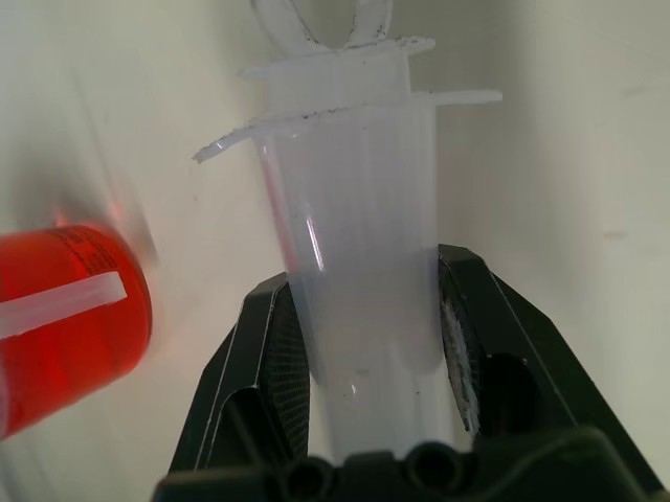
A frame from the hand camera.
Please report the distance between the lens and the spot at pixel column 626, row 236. About 10.2 centimeters.
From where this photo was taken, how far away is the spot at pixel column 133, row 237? About 18.1 centimeters.
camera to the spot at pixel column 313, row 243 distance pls About 7.8 centimeters.
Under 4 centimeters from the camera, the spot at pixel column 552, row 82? No.
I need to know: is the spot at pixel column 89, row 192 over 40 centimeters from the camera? No.
